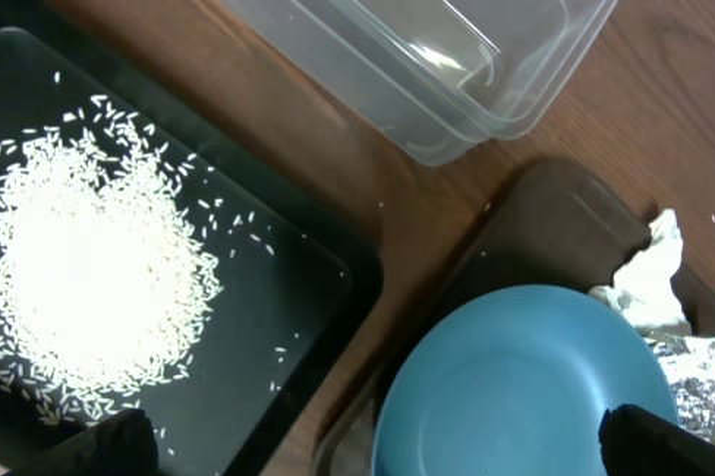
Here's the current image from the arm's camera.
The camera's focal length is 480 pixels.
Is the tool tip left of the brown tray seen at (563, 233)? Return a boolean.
True
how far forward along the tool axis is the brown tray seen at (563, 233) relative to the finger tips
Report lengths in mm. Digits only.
252
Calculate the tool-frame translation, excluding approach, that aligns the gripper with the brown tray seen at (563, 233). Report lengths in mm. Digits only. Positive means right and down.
[137, 61]
